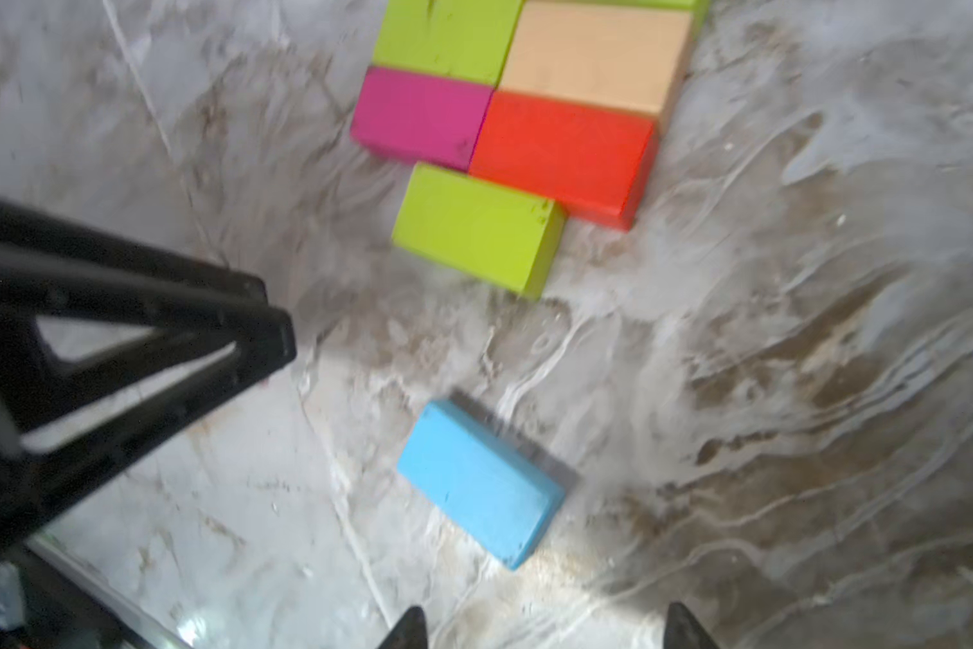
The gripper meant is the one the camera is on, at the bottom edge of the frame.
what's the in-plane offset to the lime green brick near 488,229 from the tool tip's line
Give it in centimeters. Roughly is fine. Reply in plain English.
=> Slide 2 cm left and 7 cm up.
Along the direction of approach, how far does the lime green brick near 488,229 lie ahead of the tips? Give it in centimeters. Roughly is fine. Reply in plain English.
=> 9 cm.
